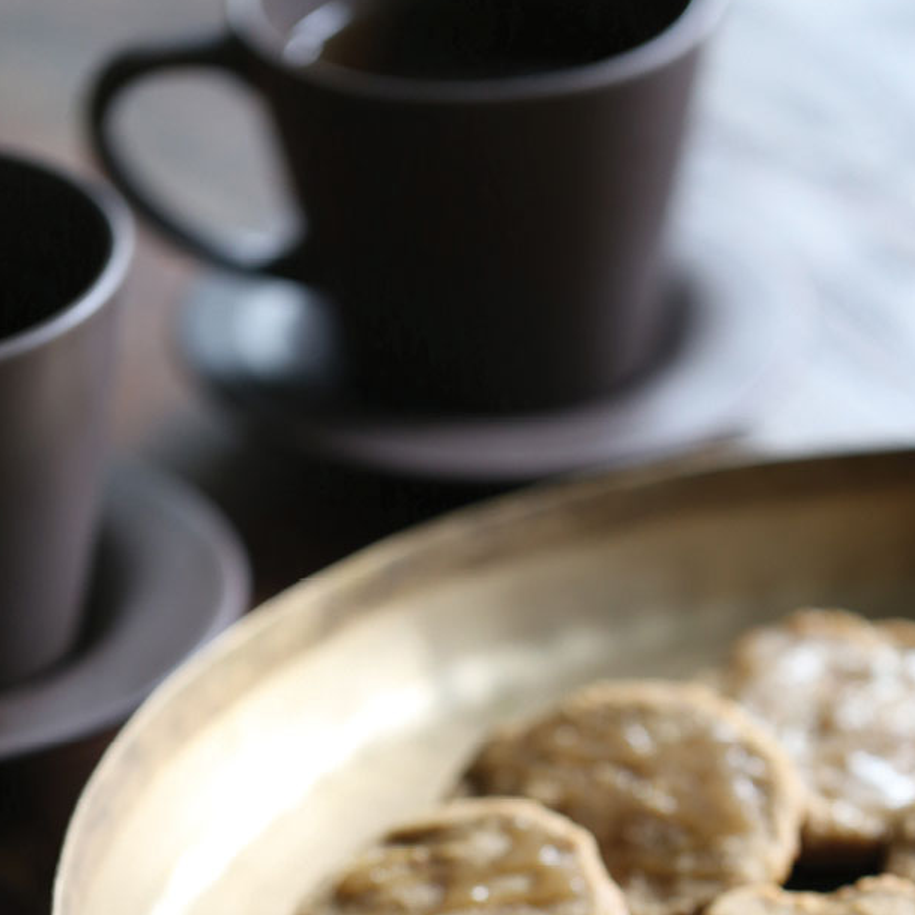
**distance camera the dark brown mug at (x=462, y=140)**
58.4 cm

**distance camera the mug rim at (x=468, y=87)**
58.8 cm

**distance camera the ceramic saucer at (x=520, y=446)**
61.6 cm

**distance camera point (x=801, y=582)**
59.4 cm

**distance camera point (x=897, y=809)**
54.1 cm

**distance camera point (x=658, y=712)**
54.7 cm

